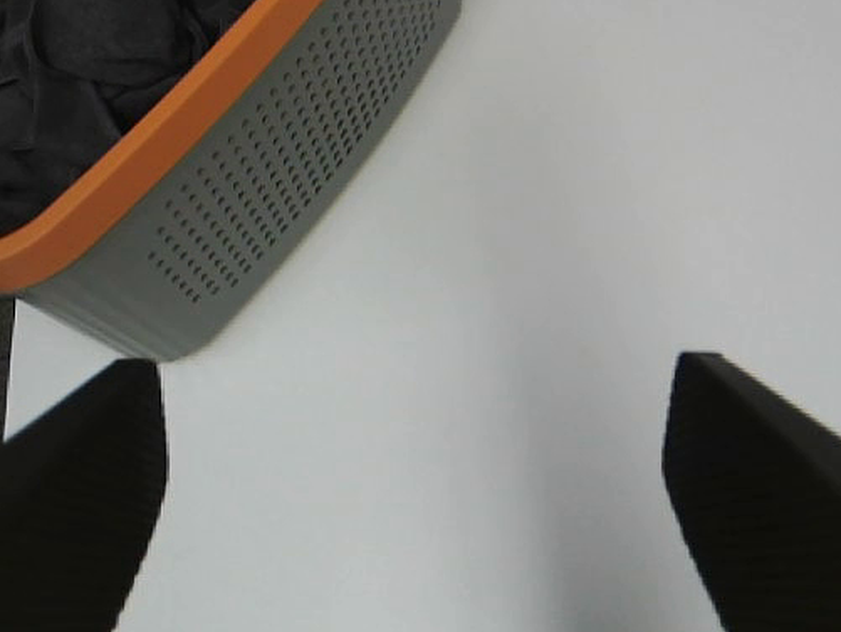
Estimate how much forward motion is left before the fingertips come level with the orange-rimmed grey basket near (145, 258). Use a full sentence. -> In the gripper's forward direction, the gap from the tips to the orange-rimmed grey basket near (145, 258) measures 24.4 centimetres.
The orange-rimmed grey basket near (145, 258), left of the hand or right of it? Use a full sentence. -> For alignment with the orange-rimmed grey basket near (145, 258), the direction of travel is left.
